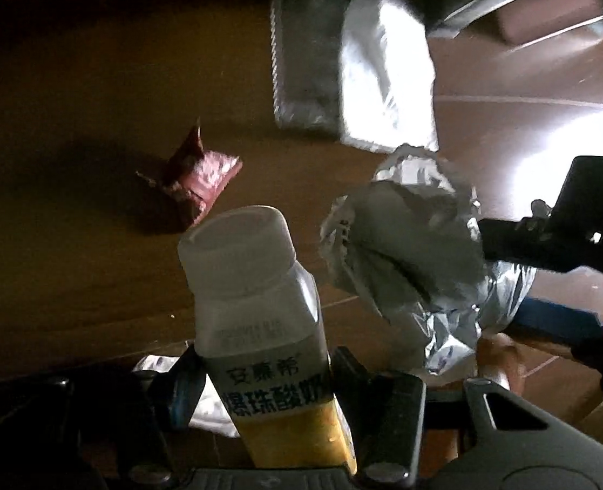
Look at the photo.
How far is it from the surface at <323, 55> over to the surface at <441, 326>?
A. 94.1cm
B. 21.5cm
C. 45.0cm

B. 21.5cm

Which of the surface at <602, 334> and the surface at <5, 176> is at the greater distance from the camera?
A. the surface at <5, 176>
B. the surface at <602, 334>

A. the surface at <5, 176>

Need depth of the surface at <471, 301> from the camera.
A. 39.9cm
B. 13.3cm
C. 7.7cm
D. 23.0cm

B. 13.3cm

